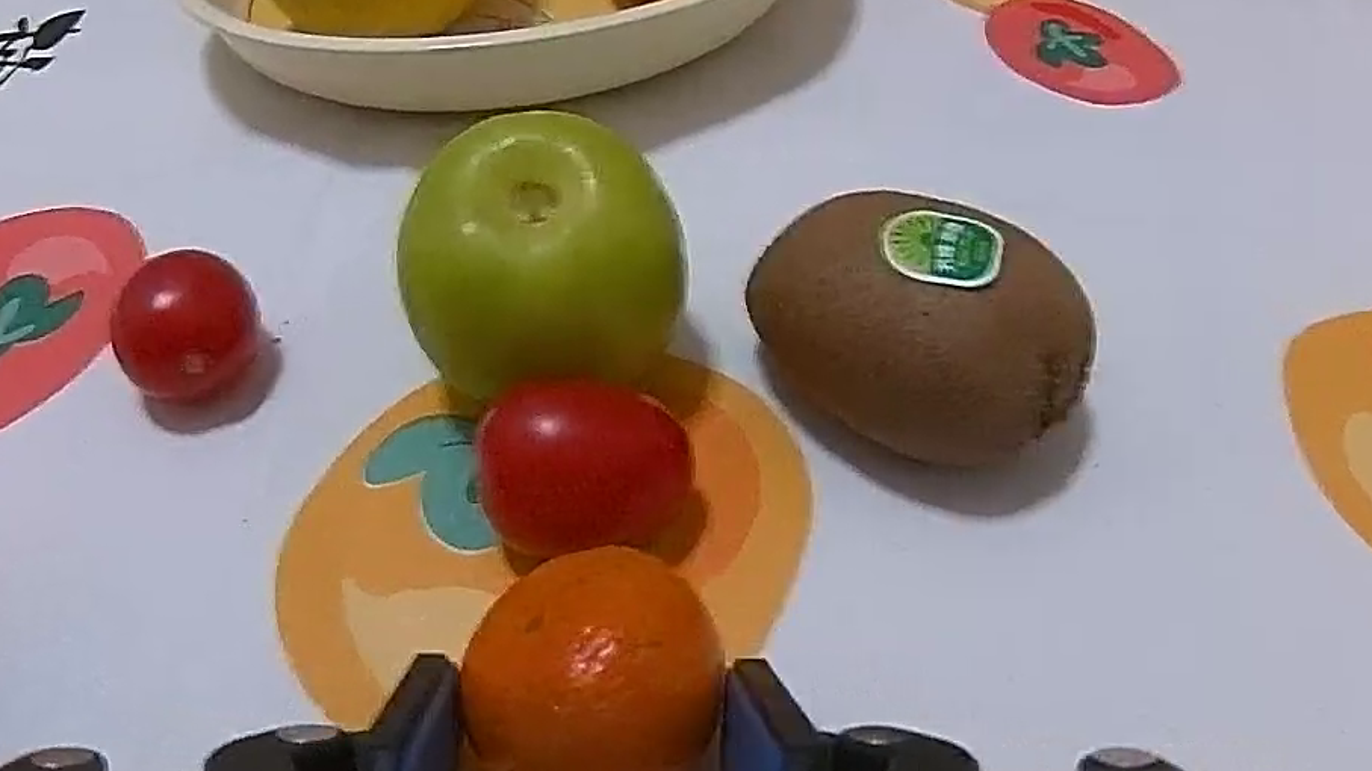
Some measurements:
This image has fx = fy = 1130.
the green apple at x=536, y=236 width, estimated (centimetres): 4.9
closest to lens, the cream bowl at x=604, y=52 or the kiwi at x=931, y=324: kiwi
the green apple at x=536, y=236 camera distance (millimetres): 186
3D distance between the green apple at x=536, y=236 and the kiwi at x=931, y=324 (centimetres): 6.6
